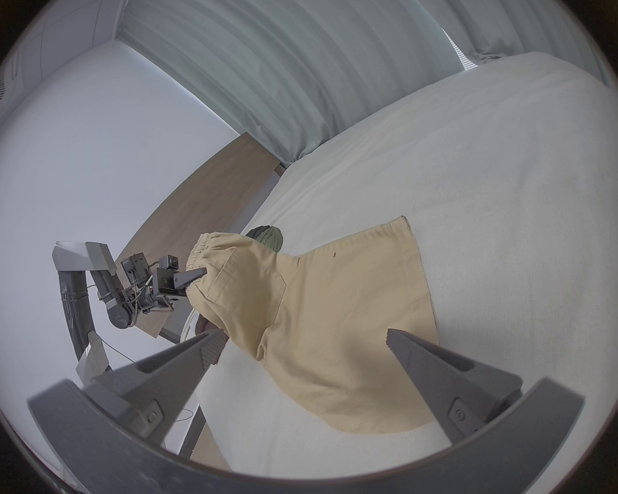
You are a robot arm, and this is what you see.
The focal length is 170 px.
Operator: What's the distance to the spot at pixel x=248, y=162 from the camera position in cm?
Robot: 117.7
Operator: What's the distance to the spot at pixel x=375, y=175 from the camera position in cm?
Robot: 39.3
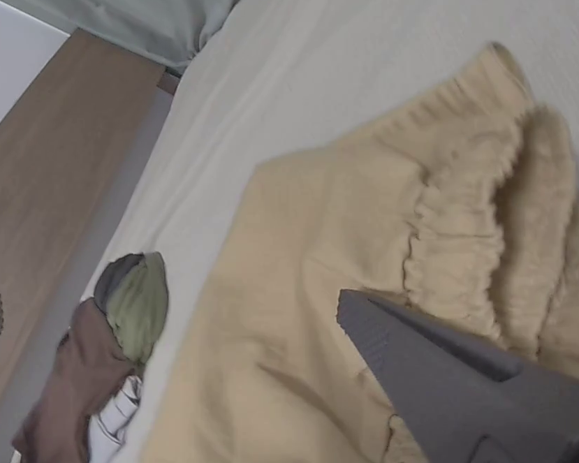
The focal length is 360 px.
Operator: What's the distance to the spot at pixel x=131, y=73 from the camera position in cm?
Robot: 112.0
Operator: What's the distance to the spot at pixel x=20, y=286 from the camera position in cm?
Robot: 78.3
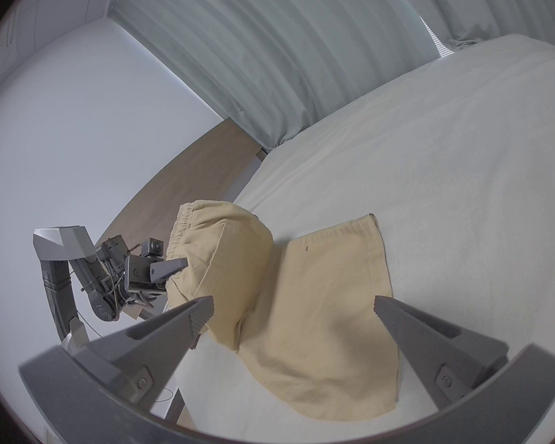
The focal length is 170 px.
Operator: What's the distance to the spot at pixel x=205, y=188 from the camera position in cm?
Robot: 107.6
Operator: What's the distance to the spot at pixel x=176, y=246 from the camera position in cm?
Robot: 22.9
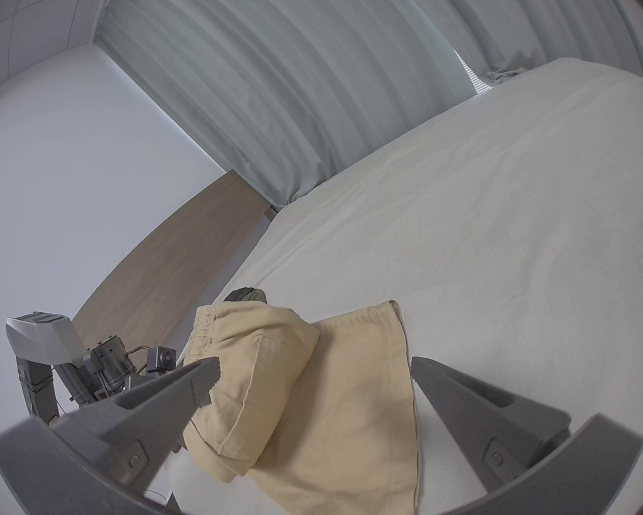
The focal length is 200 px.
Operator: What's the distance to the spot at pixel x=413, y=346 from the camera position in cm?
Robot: 21.0
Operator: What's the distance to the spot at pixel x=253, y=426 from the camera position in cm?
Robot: 15.4
